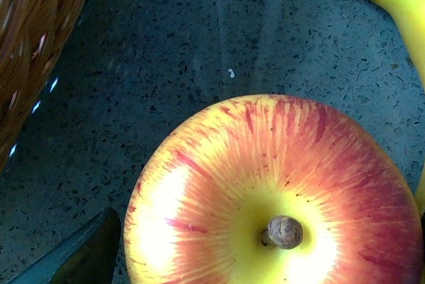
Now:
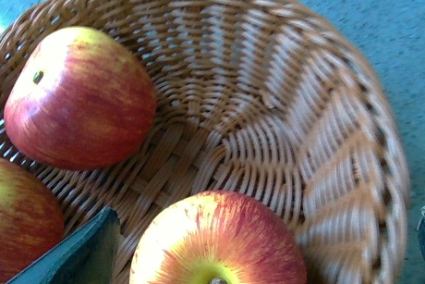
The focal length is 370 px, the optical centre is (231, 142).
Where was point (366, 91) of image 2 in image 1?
out of view
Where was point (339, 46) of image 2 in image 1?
out of view
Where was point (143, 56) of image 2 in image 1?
out of view
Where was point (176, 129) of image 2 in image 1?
out of view
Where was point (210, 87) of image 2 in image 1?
out of view
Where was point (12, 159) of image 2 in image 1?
out of view
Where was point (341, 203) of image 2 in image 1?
out of view
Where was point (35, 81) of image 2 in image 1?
out of view
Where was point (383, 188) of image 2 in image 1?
out of view
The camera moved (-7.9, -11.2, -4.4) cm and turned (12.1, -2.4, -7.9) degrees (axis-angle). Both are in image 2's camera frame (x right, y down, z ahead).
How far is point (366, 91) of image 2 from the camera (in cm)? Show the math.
Match in image 1: out of view, so can't triangulate
Estimated depth ≈ 17.8 cm
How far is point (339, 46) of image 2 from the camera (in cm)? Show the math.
Match in image 1: out of view, so can't triangulate
Estimated depth ≈ 18.8 cm
